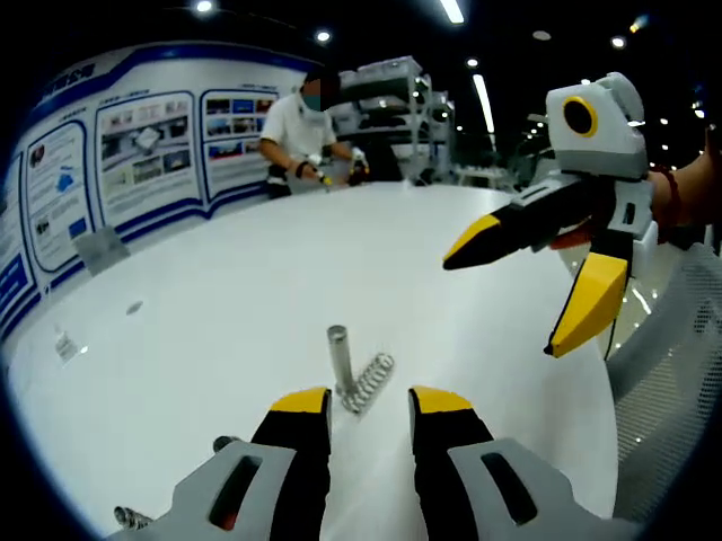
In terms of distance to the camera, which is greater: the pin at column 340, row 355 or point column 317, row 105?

point column 317, row 105

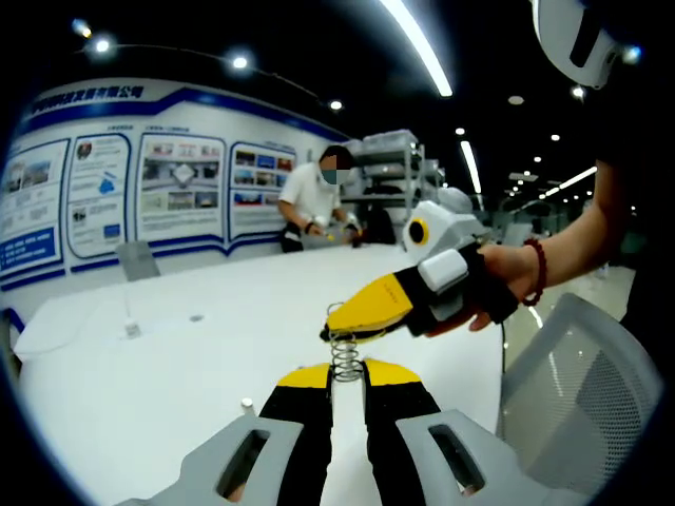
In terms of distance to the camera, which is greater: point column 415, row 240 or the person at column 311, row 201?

person at column 311, row 201

